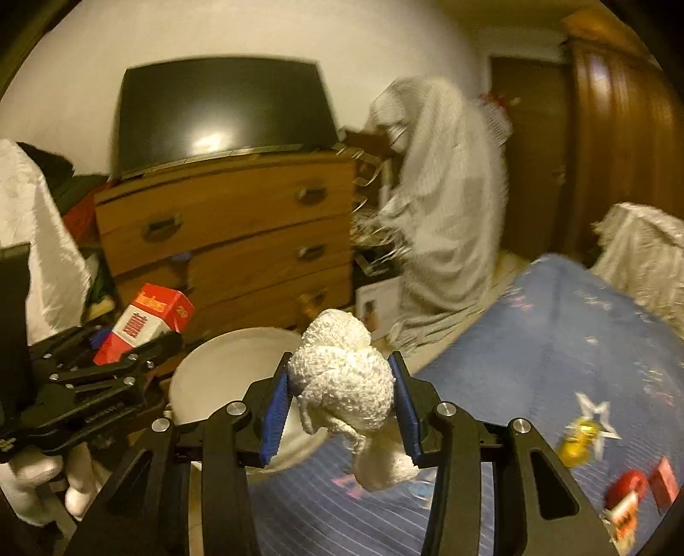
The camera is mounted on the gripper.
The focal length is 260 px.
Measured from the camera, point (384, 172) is 124 cm away.
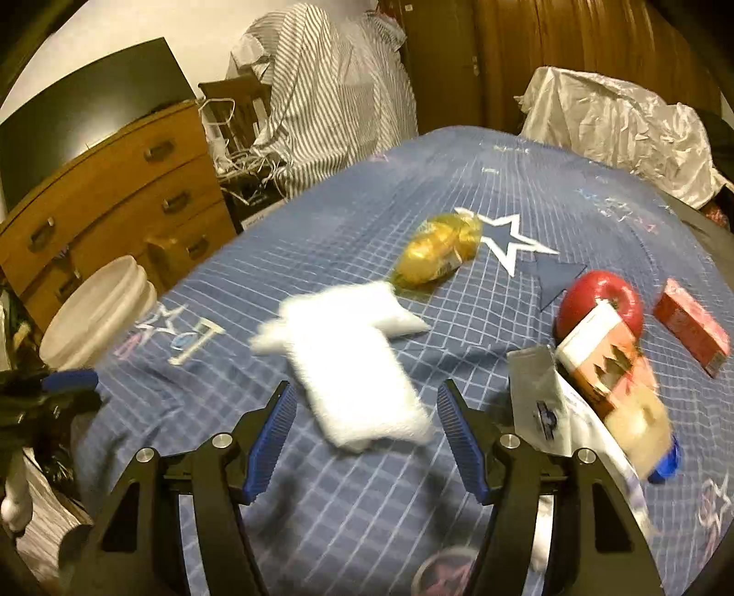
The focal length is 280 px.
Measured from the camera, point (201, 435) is 15 cm away.
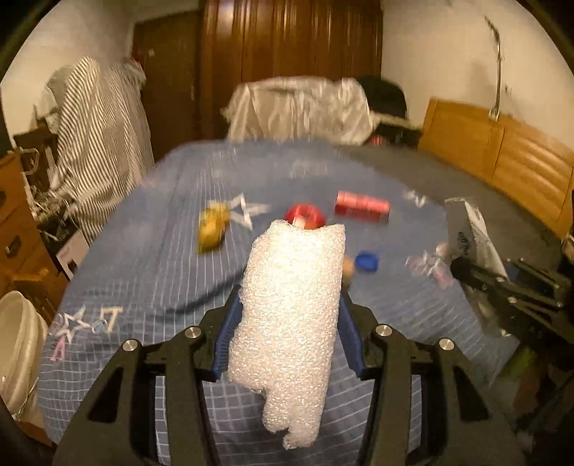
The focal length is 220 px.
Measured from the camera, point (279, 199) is 52 cm away.
